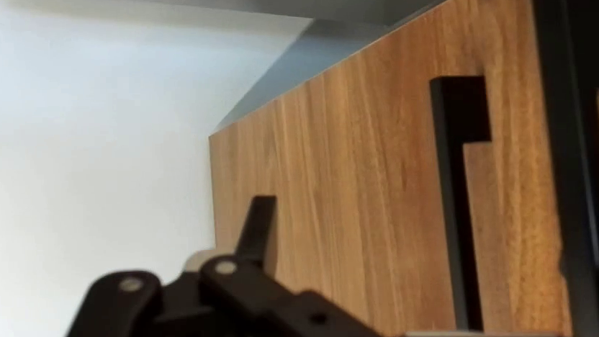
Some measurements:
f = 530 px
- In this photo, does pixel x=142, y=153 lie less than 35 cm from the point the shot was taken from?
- nope
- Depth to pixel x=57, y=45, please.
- Looks like 70.6 cm.
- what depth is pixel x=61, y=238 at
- Looks like 68.8 cm.
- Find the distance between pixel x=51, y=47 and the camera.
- I'd estimate 70.3 cm.
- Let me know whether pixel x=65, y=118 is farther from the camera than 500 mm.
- yep
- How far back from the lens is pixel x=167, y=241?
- Approximately 73.7 cm.
